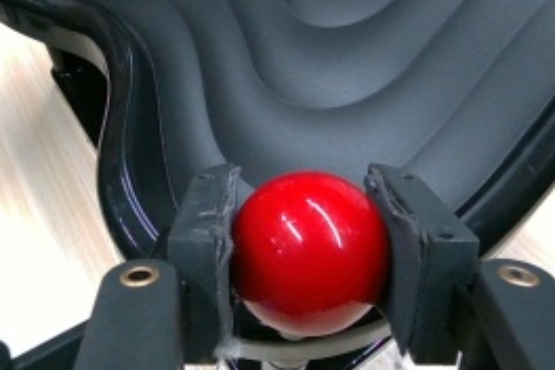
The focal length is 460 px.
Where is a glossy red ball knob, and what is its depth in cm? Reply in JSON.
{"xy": [307, 249], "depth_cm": 8.3}
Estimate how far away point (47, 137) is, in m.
0.288
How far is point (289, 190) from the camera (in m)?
0.090
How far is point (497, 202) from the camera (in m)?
0.116
